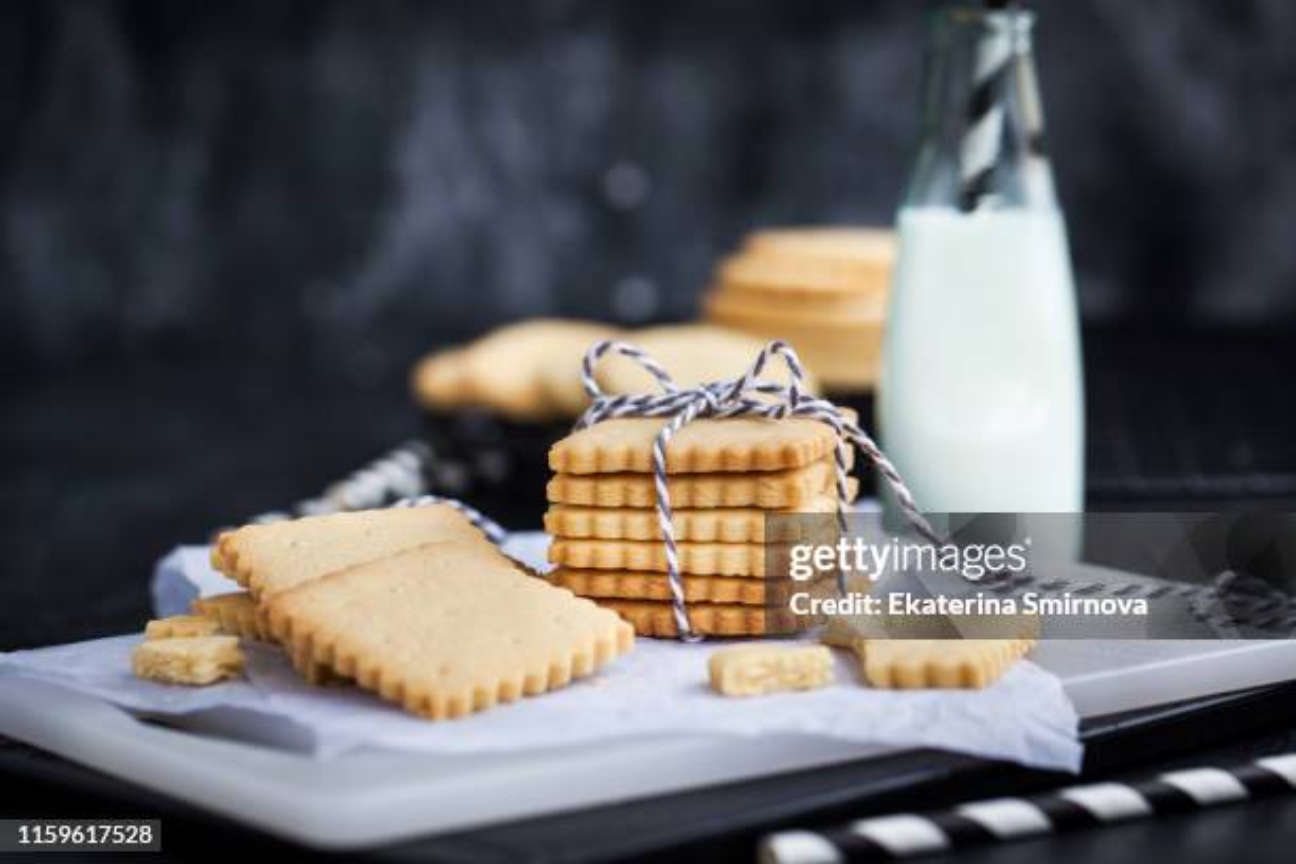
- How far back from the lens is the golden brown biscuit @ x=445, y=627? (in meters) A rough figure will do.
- 0.70 m
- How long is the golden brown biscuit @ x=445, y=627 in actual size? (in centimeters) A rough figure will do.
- 8 cm
